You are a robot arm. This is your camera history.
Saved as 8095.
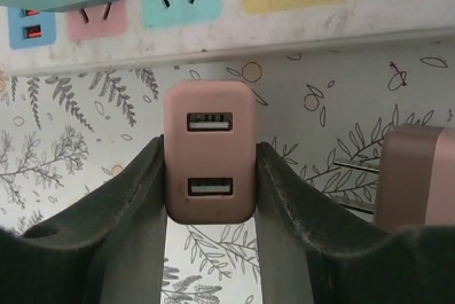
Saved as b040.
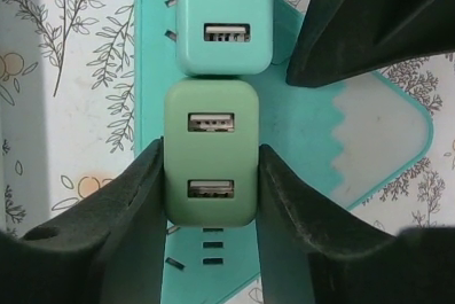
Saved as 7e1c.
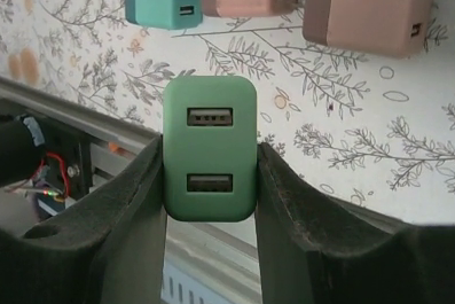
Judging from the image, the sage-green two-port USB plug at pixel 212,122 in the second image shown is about 40 millimeters long.
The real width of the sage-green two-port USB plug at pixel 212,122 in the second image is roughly 25 millimeters.
